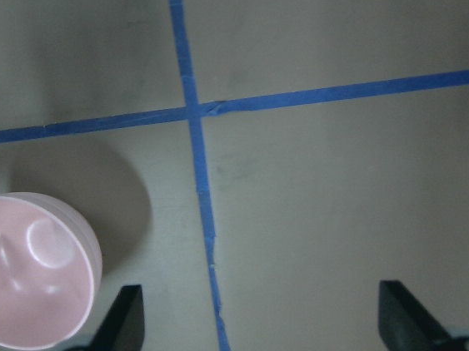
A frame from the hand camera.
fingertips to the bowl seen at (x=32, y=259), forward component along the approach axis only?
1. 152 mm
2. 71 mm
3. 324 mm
1.

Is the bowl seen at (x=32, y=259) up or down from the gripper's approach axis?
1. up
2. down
2.

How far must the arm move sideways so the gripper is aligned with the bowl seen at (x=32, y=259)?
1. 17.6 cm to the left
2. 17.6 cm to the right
1.

